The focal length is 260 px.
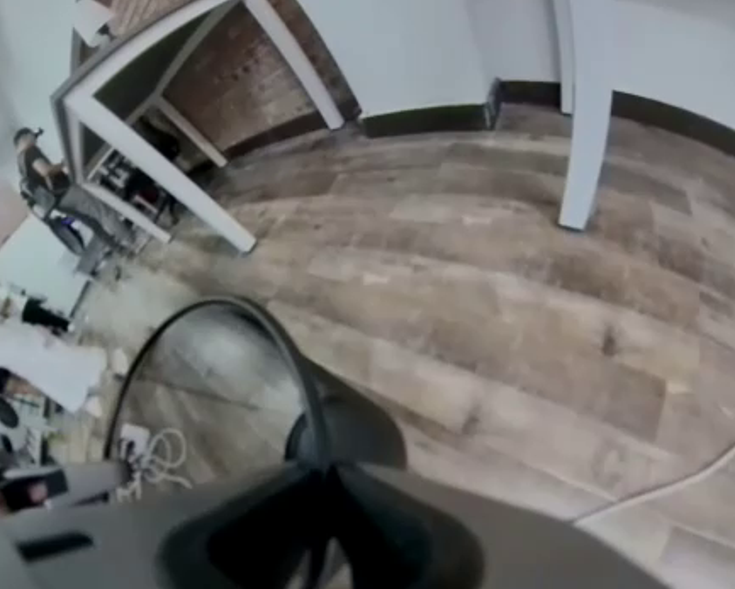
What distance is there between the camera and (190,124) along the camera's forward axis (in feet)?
4.697

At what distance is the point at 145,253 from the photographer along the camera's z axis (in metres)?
1.707

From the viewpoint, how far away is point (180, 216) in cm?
161.2

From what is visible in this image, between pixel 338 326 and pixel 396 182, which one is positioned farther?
pixel 396 182

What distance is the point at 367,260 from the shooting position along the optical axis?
612 millimetres

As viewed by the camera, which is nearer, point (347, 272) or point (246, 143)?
point (347, 272)

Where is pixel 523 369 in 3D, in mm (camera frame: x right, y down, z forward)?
(253, 110, 373)

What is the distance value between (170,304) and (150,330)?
7.45 inches

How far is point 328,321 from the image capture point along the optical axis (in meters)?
0.561

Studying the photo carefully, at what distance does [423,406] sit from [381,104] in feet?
2.984

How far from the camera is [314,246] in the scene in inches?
28.25

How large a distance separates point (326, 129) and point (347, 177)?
539 millimetres

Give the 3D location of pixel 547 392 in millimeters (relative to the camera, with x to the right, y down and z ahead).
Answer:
(283, 139, 341)

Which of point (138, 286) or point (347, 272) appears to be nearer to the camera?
point (347, 272)

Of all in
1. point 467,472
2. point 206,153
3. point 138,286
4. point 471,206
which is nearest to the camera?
point 467,472

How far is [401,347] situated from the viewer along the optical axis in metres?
0.468

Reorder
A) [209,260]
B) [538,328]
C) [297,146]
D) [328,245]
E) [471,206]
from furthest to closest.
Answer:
[297,146], [209,260], [328,245], [471,206], [538,328]

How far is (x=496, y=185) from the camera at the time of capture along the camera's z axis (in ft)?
1.926

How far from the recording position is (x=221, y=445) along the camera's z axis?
486 millimetres

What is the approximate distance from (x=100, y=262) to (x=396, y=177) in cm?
546.0

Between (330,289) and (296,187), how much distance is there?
0.578m

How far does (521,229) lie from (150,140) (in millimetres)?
2271

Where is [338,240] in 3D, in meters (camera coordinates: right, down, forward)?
(-0.076, -0.149, 0.691)
